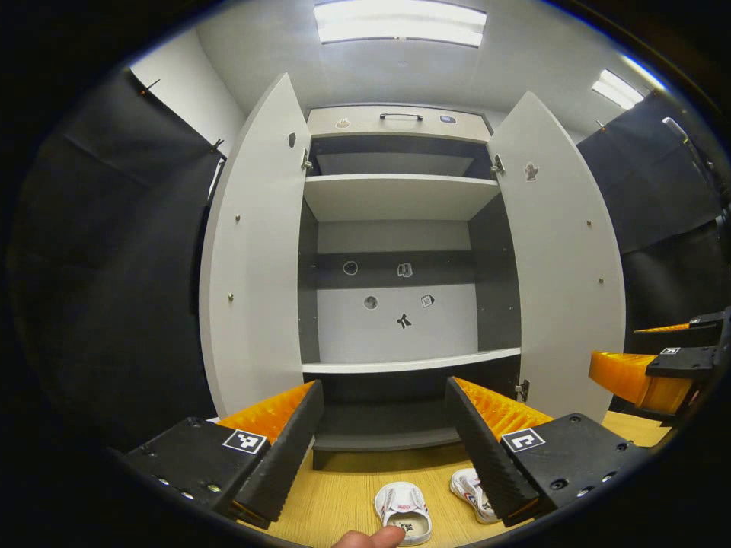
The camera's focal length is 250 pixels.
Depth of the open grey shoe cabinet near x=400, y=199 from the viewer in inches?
22.7
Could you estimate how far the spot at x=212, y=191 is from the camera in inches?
35.3
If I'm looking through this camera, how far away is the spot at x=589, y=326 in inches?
9.0
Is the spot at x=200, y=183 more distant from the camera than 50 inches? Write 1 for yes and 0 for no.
0
